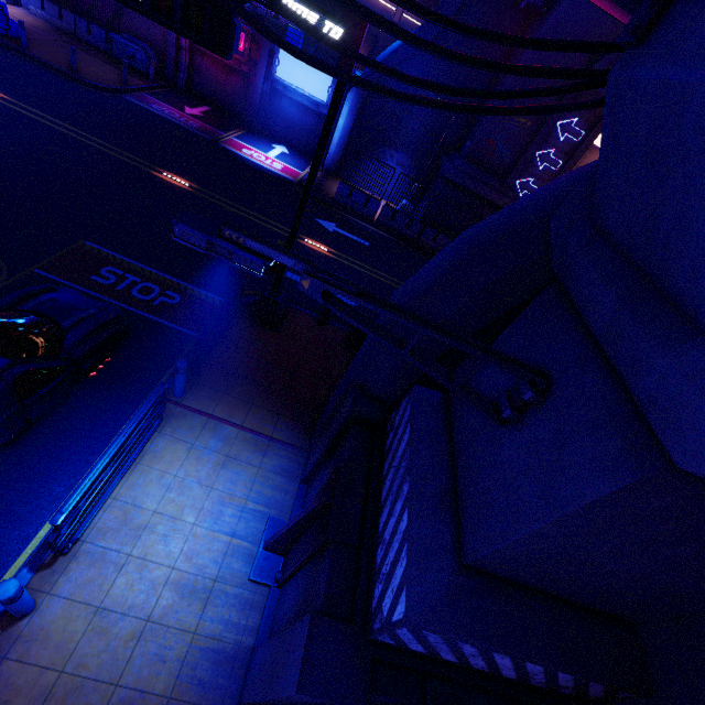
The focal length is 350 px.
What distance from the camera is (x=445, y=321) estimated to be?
4.96 m

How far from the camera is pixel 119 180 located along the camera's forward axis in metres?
12.9

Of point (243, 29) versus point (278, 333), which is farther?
point (243, 29)

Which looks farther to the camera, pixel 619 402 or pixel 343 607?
pixel 343 607

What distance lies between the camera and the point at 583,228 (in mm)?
3020

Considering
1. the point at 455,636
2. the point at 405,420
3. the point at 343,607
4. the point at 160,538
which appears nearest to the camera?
the point at 455,636

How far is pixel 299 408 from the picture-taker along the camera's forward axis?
29.1 ft

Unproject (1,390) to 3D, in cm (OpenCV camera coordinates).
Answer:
(-520, 56, 523)

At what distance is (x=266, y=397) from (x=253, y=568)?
376cm

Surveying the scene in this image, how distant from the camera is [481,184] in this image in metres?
18.4

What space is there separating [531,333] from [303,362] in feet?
23.8

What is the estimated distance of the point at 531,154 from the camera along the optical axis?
17.5m

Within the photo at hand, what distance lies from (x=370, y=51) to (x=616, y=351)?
3041 cm

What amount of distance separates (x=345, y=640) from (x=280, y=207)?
16.6 m

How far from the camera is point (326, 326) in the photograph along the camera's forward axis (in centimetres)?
1157

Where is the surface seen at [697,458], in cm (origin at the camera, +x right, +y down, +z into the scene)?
(166, 51, 169)

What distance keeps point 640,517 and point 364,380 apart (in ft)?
14.1

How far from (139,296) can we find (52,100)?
12689 millimetres

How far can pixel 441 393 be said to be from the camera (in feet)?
15.9

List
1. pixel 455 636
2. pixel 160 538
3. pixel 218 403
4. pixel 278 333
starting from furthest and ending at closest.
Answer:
1. pixel 278 333
2. pixel 218 403
3. pixel 160 538
4. pixel 455 636

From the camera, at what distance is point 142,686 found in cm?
473

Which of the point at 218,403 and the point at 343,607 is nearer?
the point at 343,607

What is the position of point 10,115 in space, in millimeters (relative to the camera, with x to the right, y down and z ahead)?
(-12576, -8728, 12961)
